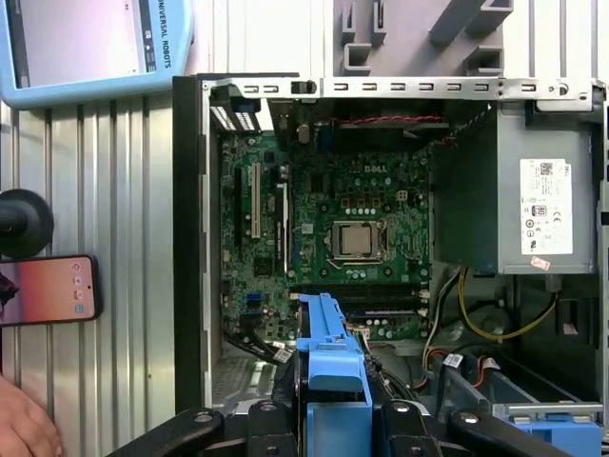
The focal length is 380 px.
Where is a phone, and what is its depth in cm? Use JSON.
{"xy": [43, 290], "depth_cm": 44.2}
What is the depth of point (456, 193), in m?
0.389
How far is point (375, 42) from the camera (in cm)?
44.9
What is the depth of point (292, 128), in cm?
41.3
